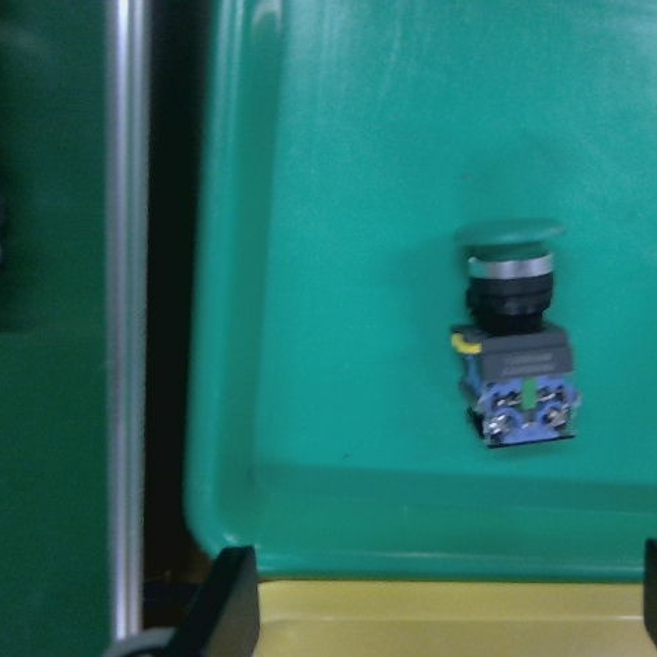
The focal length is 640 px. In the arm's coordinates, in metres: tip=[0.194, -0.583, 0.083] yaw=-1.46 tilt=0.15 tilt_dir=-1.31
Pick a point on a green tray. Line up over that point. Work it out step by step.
Green tray: pixel (374, 126)
Going straight down, the gripper lands at: (397, 458)
Offset right in the image: about -0.005 m
Offset up in the image: about 0.123 m
Image right, in the arm's axes = (cos(yaw), sin(yaw)) = (cos(-1.46), sin(-1.46)) = (0.111, -0.994)
Image up, in the arm's axes = (-sin(yaw), cos(yaw)) = (0.994, 0.111)
Move = offset right * image right + offset up * image up = -0.005 * (0.111, -0.994) + 0.123 * (0.994, 0.111) = (0.122, 0.019) m
New position = tip + move = (0.194, -0.583) + (0.122, 0.019) = (0.316, -0.564) m
Distance to move = sqrt(0.122^2 + 0.019^2) = 0.123 m
Lined up before moving (within 0.02 m)? 0.123 >= 0.02, so no
